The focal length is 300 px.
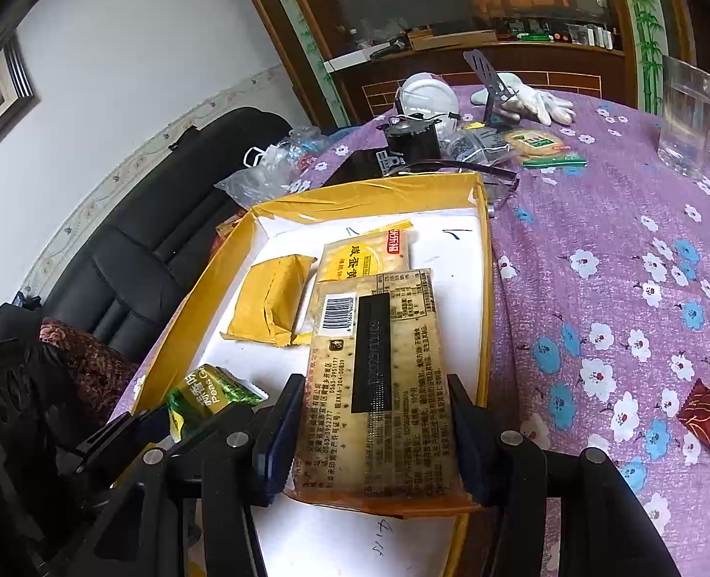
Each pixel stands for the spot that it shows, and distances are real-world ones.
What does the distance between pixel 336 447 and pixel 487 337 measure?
0.081 metres

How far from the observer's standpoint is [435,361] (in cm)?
10.7

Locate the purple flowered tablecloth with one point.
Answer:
(609,284)

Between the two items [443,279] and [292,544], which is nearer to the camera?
[292,544]

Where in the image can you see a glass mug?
[688, 117]

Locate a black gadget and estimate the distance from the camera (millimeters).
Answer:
[411,137], 291 millimeters

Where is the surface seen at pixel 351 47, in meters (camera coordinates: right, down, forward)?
(-0.039, -1.154, 1.104)

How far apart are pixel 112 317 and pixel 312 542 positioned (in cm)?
104.7

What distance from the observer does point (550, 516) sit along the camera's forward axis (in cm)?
8.6

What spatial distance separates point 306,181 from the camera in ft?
1.247

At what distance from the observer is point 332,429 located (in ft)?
0.321

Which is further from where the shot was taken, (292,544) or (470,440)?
(292,544)

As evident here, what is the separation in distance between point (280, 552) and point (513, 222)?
27.6cm

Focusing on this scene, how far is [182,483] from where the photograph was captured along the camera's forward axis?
5.8 cm

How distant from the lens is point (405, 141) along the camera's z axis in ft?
0.972

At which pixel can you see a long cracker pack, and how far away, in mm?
(379,377), 108 mm

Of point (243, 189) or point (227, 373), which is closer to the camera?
point (227, 373)

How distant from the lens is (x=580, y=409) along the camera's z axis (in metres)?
0.109

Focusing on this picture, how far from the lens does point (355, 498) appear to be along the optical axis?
81 millimetres

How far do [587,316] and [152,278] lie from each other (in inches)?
44.22

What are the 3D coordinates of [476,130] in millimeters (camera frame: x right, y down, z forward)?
(127, -172, 273)
